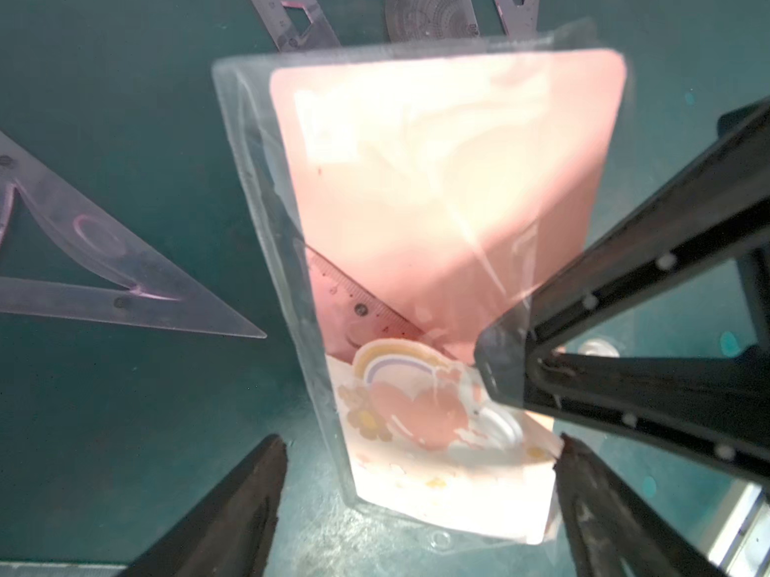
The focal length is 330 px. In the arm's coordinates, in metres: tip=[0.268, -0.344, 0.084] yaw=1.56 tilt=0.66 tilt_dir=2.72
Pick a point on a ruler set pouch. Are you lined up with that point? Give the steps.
Ruler set pouch: at (422, 158)
Going straight down, the gripper lands at: (381, 402)
Gap right in the picture ≈ -0.008 m (measured parallel to the ground, though from here the point appears right of the landing spot)
Gap up in the picture ≈ 0.073 m
Picture right, in the arm's axes = (cos(yaw), sin(yaw)) = (cos(1.56), sin(1.56)) = (0.011, 1.000)
Picture up, in the arm's axes = (-sin(yaw), cos(yaw)) = (-1.000, 0.011)
Move = gap right * picture right + gap up * picture up = -0.008 * (0.011, 1.000) + 0.073 * (-1.000, 0.011) = (-0.073, -0.007) m
Goal = tip + move = (0.268, -0.344) + (-0.073, -0.007) = (0.195, -0.351) m
Length of the move = sqrt((-0.073)^2 + (-0.007)^2) = 0.073 m
Lined up (within 0.02 m)? 0.073 >= 0.02, so no
